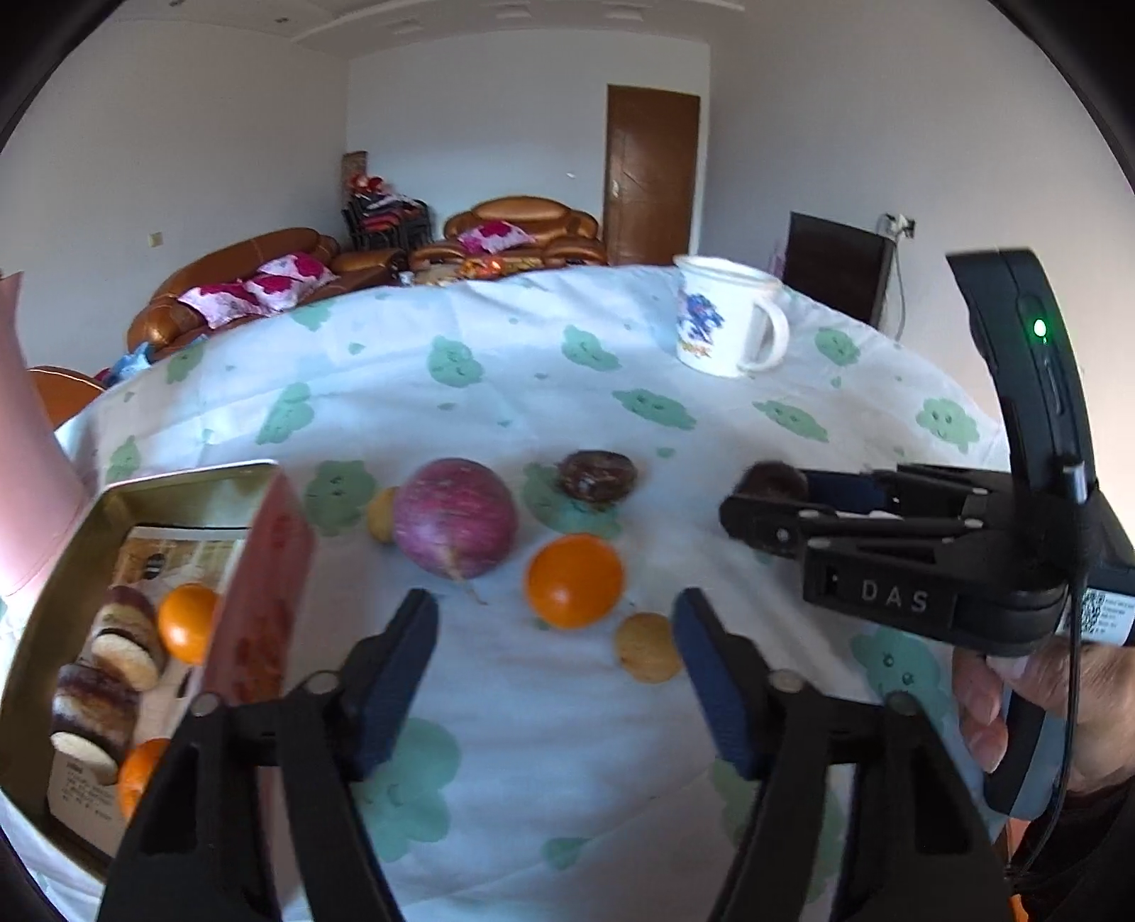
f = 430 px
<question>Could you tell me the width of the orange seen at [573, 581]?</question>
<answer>approximately 38 millimeters</answer>
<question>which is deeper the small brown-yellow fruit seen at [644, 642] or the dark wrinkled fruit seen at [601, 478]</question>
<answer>the dark wrinkled fruit</answer>
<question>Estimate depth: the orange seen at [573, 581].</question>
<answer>approximately 155 millimeters</answer>
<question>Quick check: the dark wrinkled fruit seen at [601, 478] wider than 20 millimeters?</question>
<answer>yes</answer>
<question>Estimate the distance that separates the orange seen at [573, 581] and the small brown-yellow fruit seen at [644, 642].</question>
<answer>approximately 34 millimeters</answer>
